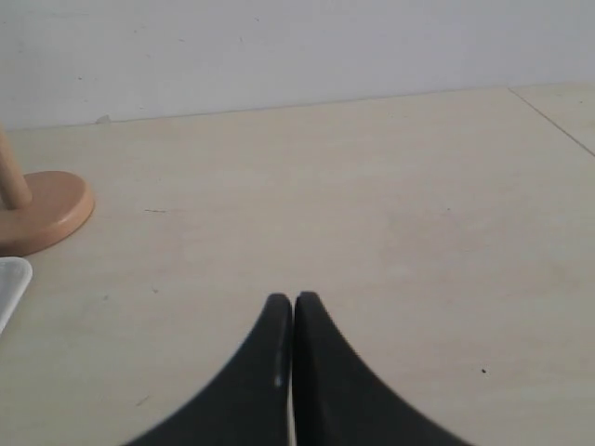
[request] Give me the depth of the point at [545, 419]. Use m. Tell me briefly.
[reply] The estimated depth of the point at [545, 419] from the camera is 0.267 m.
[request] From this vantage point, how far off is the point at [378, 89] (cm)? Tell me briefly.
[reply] The range from the camera to the point at [378, 89] is 65.9 cm.
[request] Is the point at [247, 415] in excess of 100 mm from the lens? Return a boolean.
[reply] false
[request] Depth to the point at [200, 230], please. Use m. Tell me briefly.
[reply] The point at [200, 230] appears at a camera distance of 0.439 m.
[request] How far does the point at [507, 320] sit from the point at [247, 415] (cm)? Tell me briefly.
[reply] Straight-line distance, the point at [247, 415] to the point at [507, 320]: 31.0 cm.
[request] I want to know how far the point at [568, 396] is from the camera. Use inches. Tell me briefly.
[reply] Relative to the camera, the point at [568, 396] sits at a depth of 10.9 in.
